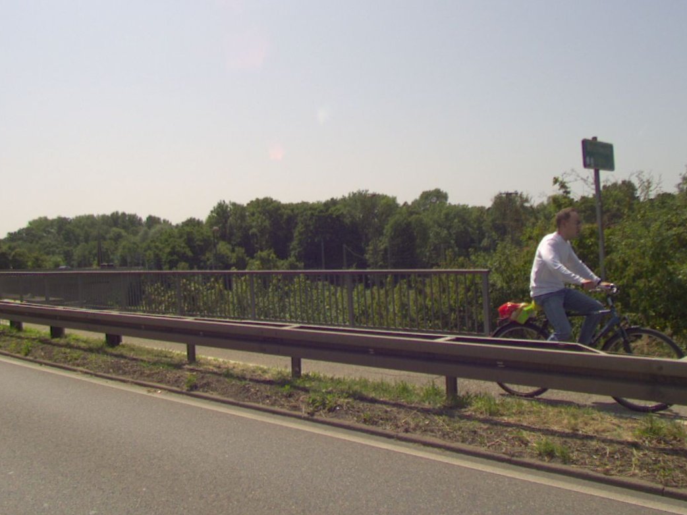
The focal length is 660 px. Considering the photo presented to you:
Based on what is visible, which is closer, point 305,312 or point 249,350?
point 249,350

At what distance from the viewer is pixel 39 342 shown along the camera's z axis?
10.9 metres

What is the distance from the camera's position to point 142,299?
14259mm

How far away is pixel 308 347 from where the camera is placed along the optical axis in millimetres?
6806

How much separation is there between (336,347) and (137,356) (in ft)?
12.9

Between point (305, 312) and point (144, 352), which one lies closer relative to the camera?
point (144, 352)

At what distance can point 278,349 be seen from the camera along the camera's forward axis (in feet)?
22.9

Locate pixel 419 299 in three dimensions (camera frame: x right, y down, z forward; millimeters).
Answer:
(1155, 634, 10294)

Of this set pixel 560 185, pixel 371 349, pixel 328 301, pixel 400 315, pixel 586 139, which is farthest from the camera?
pixel 560 185

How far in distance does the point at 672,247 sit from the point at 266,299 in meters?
6.35

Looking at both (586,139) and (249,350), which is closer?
(249,350)

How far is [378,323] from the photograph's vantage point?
1020 centimetres

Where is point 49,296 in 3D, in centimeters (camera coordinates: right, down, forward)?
(-830, 105, 1798)

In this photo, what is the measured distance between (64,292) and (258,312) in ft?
25.4

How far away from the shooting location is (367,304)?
10.8 m

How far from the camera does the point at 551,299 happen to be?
21.2 ft

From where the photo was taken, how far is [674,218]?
869 cm

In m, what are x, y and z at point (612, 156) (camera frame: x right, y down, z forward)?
(3.35, -1.23, 8.45)

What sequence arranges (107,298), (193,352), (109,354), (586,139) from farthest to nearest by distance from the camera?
(107,298), (109,354), (193,352), (586,139)

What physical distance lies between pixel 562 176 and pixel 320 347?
31.3 feet

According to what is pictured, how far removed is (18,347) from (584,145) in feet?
30.5

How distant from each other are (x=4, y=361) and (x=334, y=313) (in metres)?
5.51

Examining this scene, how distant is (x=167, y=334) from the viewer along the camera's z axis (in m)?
8.37
